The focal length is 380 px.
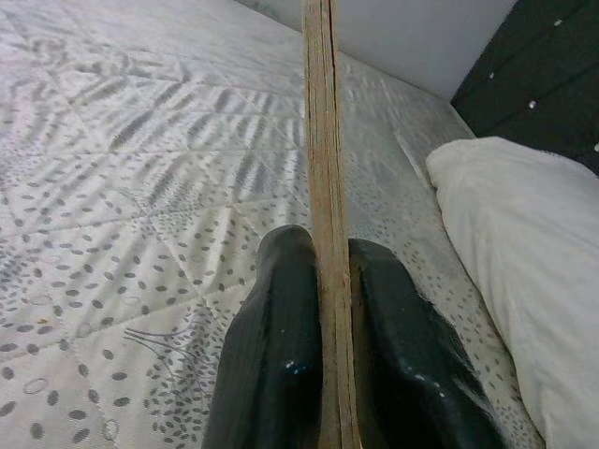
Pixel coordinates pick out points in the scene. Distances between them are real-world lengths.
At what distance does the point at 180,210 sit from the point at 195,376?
0.18 metres

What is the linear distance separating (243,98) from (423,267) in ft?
1.35

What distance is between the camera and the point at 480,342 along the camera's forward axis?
0.44 metres

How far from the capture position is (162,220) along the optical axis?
35.9 centimetres

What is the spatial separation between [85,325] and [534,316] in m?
0.41

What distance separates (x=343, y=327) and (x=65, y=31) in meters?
0.70

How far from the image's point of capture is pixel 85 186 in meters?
0.35

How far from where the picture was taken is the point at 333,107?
0.320 feet

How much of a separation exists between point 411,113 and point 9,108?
3.049 feet

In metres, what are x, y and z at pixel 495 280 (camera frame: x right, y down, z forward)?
(0.231, 0.068, 0.465)

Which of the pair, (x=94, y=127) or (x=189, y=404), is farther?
(x=94, y=127)

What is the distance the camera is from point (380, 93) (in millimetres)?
1095

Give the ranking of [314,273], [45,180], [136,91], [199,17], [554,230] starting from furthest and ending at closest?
[199,17]
[136,91]
[554,230]
[45,180]
[314,273]

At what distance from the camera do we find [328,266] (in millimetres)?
80

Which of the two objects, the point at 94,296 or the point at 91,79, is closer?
the point at 94,296

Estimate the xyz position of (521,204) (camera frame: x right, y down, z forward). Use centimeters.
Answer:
(28.8, -2.7, 51.0)

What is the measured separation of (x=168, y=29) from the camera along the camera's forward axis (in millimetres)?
763

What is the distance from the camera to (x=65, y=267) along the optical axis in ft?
0.92

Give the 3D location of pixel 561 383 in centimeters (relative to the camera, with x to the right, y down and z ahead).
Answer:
(22.8, 14.3, 34.2)

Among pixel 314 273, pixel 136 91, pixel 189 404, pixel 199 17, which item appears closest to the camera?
pixel 314 273

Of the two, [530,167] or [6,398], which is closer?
[6,398]

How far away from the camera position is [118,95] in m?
0.50

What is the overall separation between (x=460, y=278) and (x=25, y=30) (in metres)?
0.70
